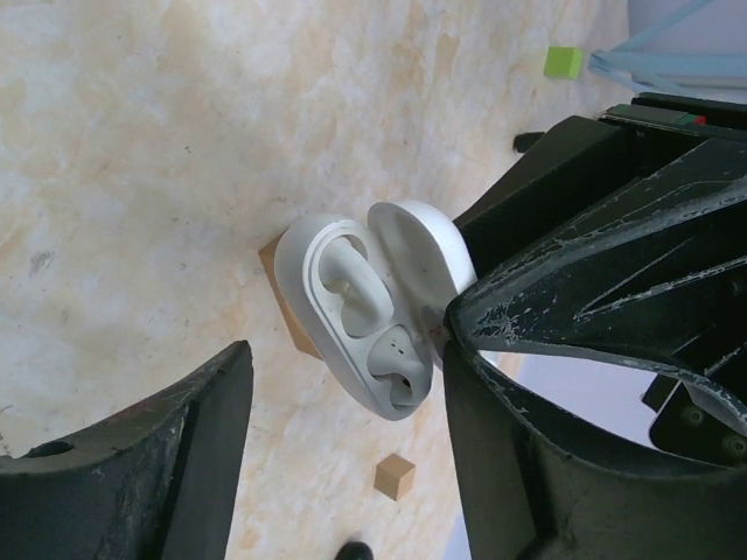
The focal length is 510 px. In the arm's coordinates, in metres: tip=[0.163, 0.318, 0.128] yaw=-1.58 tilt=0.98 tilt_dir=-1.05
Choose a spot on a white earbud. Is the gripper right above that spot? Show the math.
White earbud: pixel (349, 279)
Going straight down, the gripper lands at: (348, 353)
Offset right in the image ≈ -0.015 m
Offset up in the image ≈ 0.033 m
Image right, in the arm's axes = (cos(yaw), sin(yaw)) = (cos(-1.58), sin(-1.58)) = (-0.009, -1.000)
Image up, in the arm's axes = (-sin(yaw), cos(yaw)) = (1.000, -0.009)
Move = offset right × image right + offset up × image up = -0.015 × (-0.009, -1.000) + 0.033 × (1.000, -0.009) = (0.033, 0.015) m
Goal = tip + move = (0.163, 0.318) + (0.033, 0.015) = (0.196, 0.333) m
Length of the move = √(0.033² + 0.015²) = 0.036 m
Lined up (within 0.02 m)? 0.036 ≥ 0.02, so no
